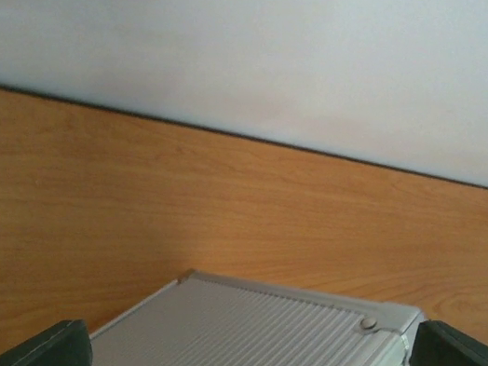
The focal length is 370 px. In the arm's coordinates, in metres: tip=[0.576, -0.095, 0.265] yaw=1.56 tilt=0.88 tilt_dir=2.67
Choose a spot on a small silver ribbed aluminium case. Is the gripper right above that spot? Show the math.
Small silver ribbed aluminium case: pixel (218, 354)
Going straight down, the gripper lands at: (113, 336)
Error right in the image ≈ 0.023 m
Error up in the image ≈ -0.007 m
Image right, in the arm's axes = (cos(yaw), sin(yaw)) = (cos(1.56), sin(1.56)) = (0.011, 1.000)
Image up, in the arm's axes = (-sin(yaw), cos(yaw)) = (-1.000, 0.011)
Move = error right * image right + error up * image up = 0.023 * (0.011, 1.000) + (-0.007) * (-1.000, 0.011) = (0.007, 0.023) m
New position = tip + move = (0.576, -0.095) + (0.007, 0.023) = (0.583, -0.072) m
Length of the move = sqrt(0.007^2 + 0.023^2) = 0.024 m
Lined up (within 0.02 m)? 0.024 >= 0.02, so no
